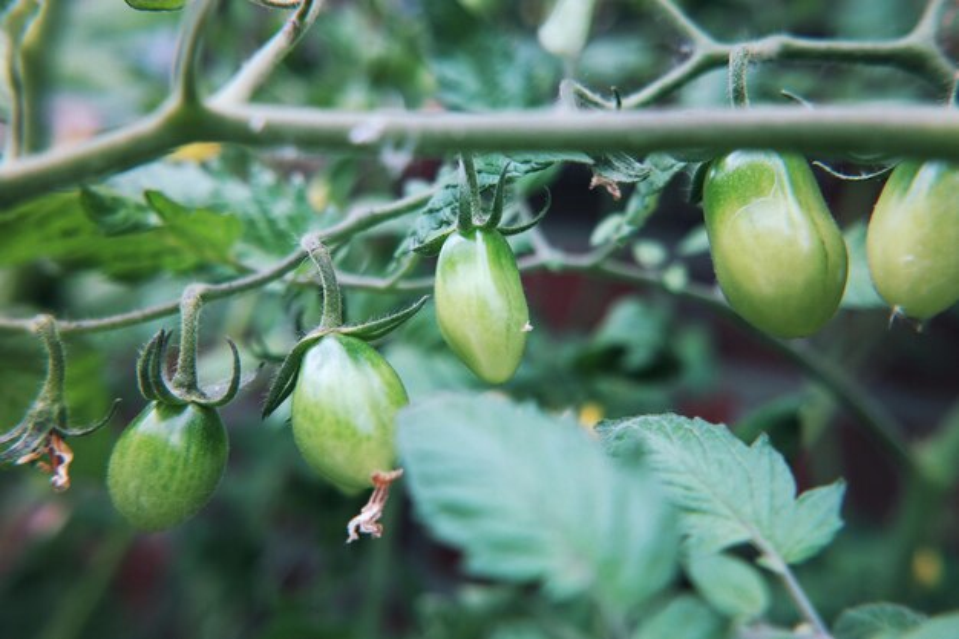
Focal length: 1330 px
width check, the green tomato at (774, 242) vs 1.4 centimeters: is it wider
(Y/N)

Y.

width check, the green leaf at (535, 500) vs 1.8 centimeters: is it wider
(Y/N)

Y.

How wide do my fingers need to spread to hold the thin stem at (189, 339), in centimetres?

0.4 centimeters, roughly.

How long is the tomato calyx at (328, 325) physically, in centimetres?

Around 4.4 centimeters, longest side.

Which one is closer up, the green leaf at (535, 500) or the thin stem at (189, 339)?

The green leaf is closer.

